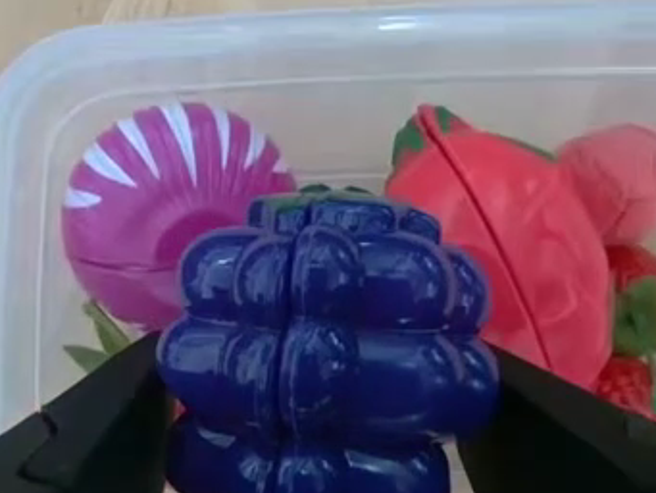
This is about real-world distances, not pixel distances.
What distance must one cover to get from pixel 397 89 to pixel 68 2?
10.3cm

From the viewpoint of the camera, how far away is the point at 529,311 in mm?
129

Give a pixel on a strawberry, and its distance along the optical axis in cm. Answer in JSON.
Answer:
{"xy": [643, 322], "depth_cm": 15.1}

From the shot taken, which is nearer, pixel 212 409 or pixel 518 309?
pixel 212 409

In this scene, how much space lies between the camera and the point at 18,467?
0.06 metres

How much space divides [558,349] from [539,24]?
6.8cm

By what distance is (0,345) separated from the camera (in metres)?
0.12

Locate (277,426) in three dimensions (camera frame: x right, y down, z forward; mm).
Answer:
(-6, 22, 77)

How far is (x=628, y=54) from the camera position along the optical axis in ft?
0.47

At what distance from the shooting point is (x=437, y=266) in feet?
0.27

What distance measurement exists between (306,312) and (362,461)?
2.0cm

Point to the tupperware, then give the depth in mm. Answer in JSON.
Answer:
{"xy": [27, 99], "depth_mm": 124}

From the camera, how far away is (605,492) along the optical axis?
68 mm

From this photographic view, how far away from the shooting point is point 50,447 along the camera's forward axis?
0.206ft

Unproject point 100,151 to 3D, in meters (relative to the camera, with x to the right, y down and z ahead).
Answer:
(-0.048, -0.020, 0.128)

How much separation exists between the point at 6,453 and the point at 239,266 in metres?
0.04

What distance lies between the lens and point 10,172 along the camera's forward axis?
0.12 metres

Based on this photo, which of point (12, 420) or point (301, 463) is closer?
point (301, 463)
